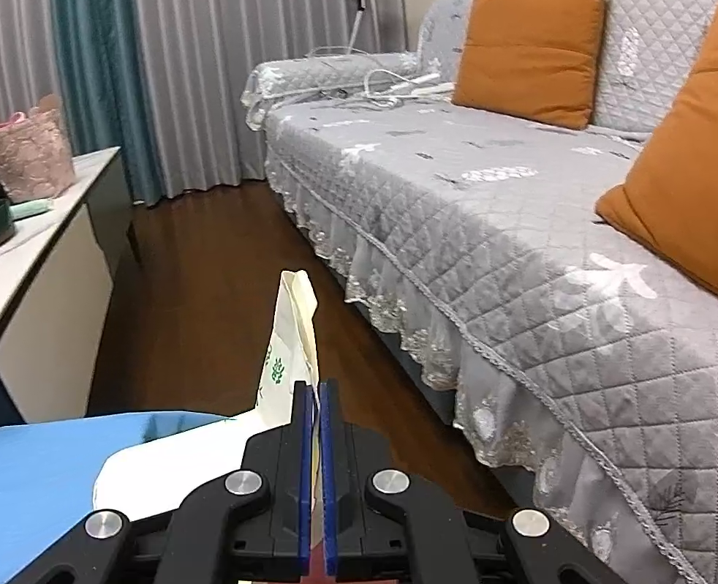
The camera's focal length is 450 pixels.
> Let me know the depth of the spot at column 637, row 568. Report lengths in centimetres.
It's roughly 28.4 cm from the lens.
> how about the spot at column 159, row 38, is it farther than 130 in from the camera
no
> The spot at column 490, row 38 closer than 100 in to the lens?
yes
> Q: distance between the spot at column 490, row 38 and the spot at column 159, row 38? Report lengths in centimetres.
146.6 cm
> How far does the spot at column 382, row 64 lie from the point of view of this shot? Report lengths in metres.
1.599 m.
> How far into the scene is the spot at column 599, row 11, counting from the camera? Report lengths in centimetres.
Its depth is about 81.7 cm.
